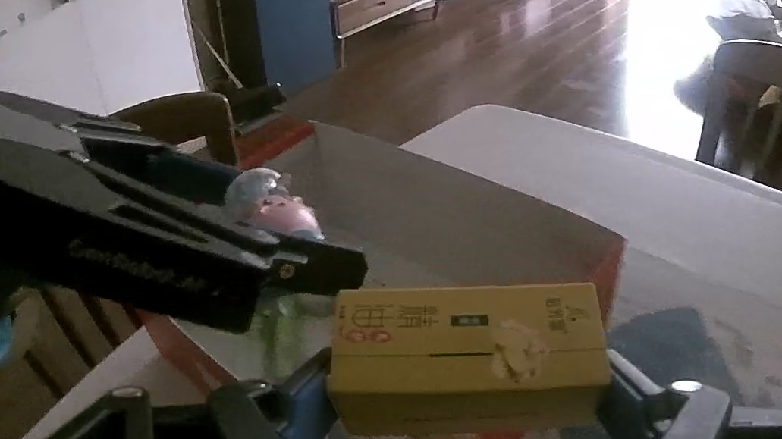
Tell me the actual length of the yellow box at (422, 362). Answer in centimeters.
Approx. 6.1 centimeters

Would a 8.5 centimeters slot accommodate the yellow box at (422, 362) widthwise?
Yes

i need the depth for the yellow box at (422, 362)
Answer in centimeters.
Approx. 12.2 centimeters

